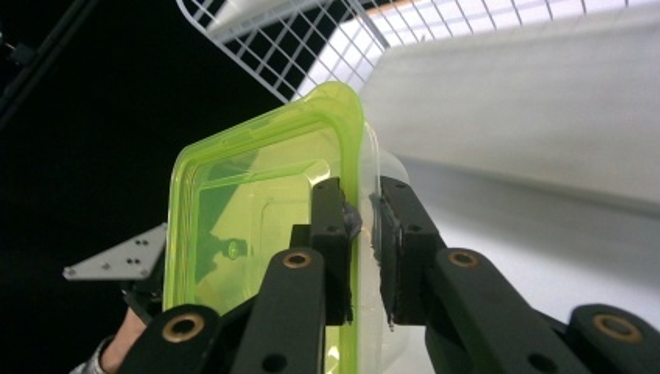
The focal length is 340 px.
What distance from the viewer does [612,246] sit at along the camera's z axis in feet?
0.66

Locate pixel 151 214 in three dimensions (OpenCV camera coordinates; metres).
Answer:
(-0.605, 0.094, 1.149)

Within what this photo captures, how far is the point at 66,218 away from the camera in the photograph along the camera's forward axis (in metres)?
1.01

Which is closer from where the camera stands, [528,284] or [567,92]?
[528,284]

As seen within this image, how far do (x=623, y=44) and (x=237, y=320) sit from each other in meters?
0.31

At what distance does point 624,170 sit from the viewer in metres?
0.20

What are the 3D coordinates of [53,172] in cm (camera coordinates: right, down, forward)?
(-79.8, -4.2, 97.2)

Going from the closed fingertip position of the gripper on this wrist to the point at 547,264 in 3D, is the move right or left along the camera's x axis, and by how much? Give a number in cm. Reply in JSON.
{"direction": "right", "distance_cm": 13.3}

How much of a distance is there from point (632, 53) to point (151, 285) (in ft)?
1.45

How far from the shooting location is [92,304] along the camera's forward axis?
110.9 cm

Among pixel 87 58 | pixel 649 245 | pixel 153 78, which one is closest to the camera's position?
pixel 649 245

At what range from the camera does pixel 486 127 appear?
0.28 meters

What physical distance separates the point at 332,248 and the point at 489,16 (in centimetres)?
35.3

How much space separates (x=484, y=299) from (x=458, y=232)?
8.91 inches

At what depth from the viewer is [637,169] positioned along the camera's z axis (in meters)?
0.20

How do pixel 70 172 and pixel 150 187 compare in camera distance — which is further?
pixel 150 187

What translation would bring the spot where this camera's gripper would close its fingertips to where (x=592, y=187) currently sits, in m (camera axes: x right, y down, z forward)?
(0.155, -0.006, 0.097)

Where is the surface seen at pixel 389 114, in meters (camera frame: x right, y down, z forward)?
(0.067, -0.080, 0.376)

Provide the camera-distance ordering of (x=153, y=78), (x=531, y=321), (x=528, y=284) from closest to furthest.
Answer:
(x=531, y=321)
(x=528, y=284)
(x=153, y=78)

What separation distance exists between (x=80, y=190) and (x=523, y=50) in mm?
1184

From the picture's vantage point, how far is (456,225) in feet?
0.90

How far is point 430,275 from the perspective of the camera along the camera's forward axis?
2.89 inches

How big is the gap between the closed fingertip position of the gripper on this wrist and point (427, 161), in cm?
21.6

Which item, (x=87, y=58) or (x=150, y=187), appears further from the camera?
(x=150, y=187)

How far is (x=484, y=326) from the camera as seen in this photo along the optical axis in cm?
5.2

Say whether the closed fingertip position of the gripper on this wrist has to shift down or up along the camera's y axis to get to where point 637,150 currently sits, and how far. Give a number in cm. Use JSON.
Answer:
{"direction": "up", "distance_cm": 2.8}

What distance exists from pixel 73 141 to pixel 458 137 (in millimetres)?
1103
